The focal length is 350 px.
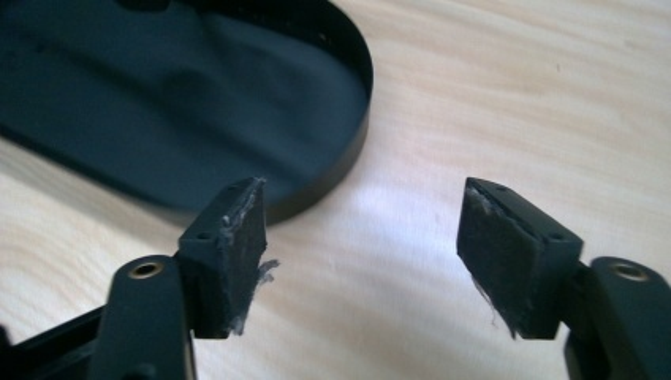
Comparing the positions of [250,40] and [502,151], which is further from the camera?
[250,40]

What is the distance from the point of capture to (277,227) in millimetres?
174

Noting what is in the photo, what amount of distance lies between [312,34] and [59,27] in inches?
7.01

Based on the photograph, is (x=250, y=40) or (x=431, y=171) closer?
(x=431, y=171)

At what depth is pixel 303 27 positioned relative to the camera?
8.92 inches

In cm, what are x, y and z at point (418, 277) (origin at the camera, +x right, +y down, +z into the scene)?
(3.9, 4.1, 16.2)

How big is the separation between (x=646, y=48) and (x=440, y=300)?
215mm

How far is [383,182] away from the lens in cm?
18.3

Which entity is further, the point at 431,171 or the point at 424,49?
the point at 424,49

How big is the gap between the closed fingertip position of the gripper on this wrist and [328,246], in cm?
6.2

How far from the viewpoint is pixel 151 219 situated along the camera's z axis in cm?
17.8

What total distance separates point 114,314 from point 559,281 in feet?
0.27

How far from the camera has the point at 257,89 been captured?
0.686ft

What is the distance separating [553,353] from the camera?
147 millimetres

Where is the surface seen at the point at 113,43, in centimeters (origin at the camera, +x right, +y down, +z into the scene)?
(-14.9, -9.8, 23.0)

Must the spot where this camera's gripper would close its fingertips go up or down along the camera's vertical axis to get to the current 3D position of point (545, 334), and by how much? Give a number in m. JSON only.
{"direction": "down", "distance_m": 0.024}

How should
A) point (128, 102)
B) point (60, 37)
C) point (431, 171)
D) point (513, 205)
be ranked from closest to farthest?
point (513, 205) → point (431, 171) → point (128, 102) → point (60, 37)

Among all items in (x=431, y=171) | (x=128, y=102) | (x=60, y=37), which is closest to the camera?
(x=431, y=171)

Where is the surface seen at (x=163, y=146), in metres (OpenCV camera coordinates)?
(-0.097, -0.025, 0.195)

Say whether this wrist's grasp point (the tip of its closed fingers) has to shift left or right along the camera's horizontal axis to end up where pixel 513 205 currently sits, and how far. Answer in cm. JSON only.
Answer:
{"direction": "right", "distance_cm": 3.4}

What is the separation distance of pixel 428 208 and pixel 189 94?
0.16 metres

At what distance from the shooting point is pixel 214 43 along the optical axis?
22.6cm

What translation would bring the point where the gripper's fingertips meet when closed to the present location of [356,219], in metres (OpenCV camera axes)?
(0.002, 0.008, 0.063)

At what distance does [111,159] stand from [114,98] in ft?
0.14

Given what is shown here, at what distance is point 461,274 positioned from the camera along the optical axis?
0.16m

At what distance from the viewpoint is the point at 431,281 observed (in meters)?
0.16

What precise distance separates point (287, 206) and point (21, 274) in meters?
0.14
